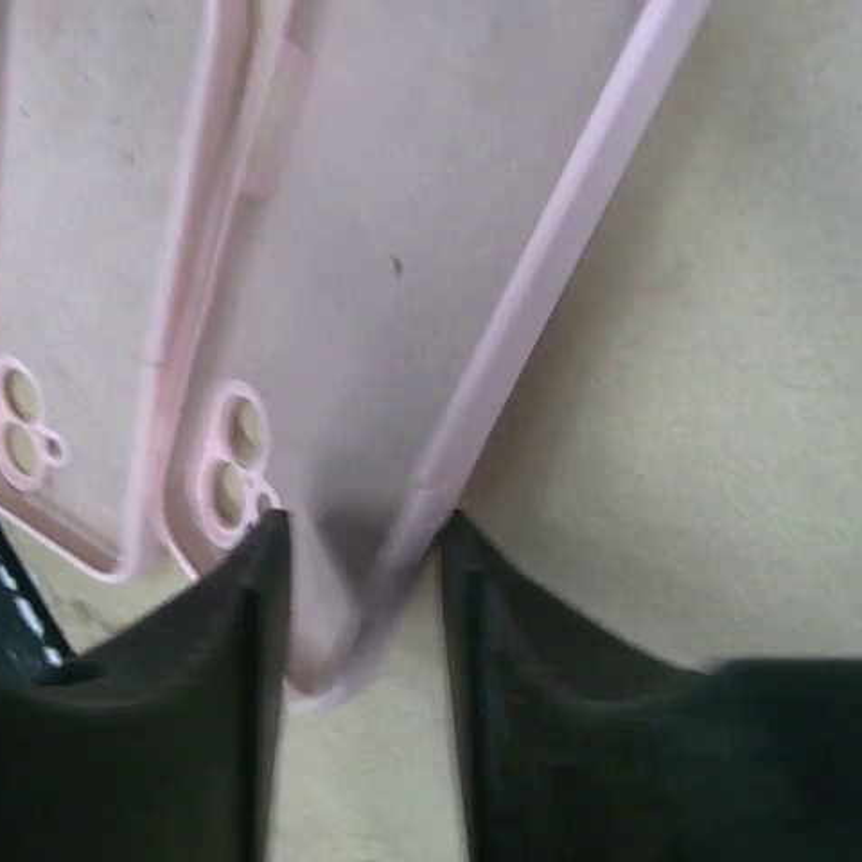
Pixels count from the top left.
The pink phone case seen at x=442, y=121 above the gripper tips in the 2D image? yes
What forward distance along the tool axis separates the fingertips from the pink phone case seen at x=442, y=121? 52 mm
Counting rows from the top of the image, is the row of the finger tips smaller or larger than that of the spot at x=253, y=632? smaller
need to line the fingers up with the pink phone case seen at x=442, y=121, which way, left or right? right
